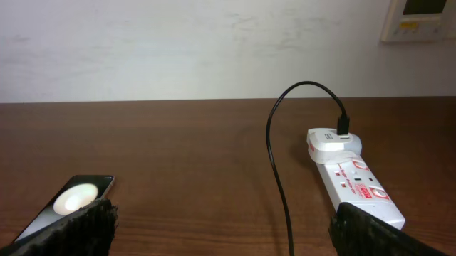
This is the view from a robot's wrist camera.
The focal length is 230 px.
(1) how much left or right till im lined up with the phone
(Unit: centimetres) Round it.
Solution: Laterally, the phone lies away from the gripper tips by 21 cm left.
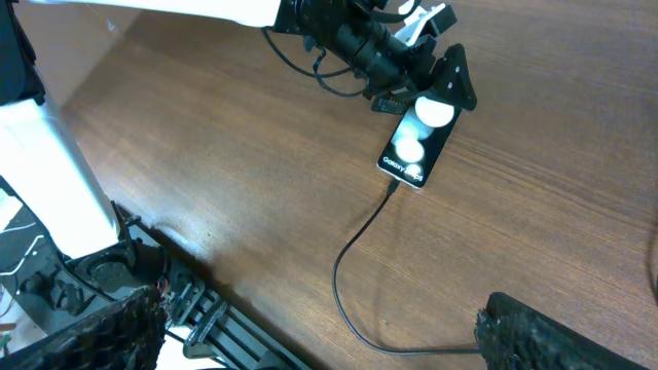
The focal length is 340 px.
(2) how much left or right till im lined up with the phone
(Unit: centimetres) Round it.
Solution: Laterally, the phone lies away from the gripper tips by 12 cm right.
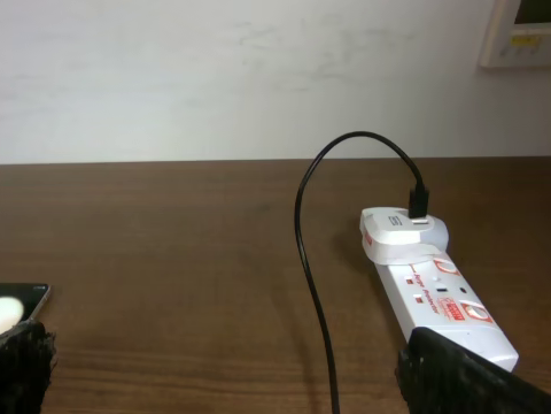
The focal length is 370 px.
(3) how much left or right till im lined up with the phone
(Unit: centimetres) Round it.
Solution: Laterally, the phone lies away from the gripper tips by 21 cm left.
